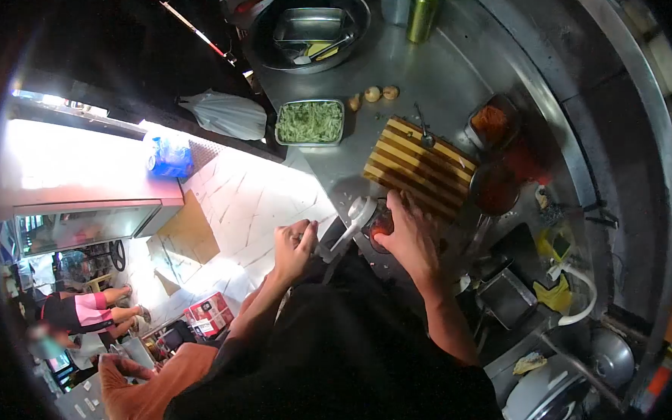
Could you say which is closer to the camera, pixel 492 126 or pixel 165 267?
pixel 492 126

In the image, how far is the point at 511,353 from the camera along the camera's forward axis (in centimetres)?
64.4

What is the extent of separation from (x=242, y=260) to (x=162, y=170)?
95.9 cm

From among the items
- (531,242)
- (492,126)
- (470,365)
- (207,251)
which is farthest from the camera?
(207,251)

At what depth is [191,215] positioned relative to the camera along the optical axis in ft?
5.70

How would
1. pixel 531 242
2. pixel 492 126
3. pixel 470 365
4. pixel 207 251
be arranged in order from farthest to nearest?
1. pixel 207 251
2. pixel 531 242
3. pixel 492 126
4. pixel 470 365

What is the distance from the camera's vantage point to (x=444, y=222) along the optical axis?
0.62m

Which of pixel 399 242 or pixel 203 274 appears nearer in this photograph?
pixel 399 242

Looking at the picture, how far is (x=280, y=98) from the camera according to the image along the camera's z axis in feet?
2.52

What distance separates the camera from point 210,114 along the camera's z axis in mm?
677

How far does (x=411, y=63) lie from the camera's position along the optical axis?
64.5 cm

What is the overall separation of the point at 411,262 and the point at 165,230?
7.526 ft

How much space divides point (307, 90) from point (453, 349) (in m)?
0.84

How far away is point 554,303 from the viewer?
1.932ft

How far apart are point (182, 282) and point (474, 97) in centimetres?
259.7

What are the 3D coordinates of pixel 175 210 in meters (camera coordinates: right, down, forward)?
(-1.403, 0.000, 1.677)

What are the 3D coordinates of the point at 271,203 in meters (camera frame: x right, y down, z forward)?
(-0.467, -0.044, 1.651)

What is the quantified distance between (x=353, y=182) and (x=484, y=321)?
800 mm

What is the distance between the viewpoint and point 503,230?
606 millimetres

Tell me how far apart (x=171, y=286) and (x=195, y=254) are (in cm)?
59.7

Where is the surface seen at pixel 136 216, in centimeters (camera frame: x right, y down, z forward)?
(-164.8, 4.5, 138.9)

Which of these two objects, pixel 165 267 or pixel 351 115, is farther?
pixel 165 267

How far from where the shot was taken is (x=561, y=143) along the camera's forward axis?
1.371ft
